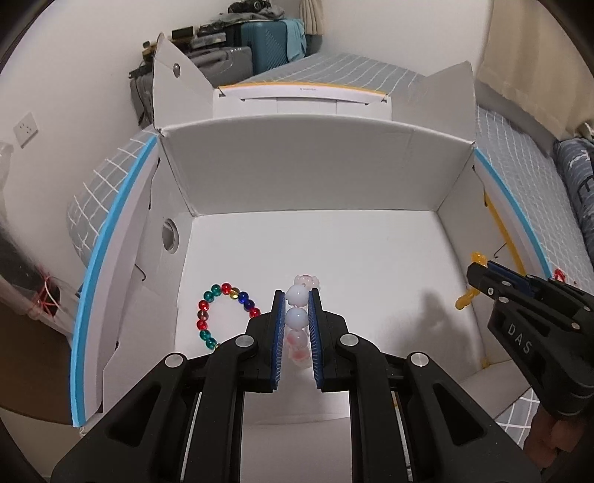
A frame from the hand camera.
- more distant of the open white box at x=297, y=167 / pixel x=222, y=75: pixel x=222, y=75
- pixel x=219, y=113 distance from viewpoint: 0.351 m
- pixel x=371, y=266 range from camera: 0.229 m
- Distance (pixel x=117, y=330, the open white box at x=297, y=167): 0.204 m
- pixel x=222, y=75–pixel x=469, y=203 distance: 0.848 m
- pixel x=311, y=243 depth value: 0.242 m
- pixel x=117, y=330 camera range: 0.103 m
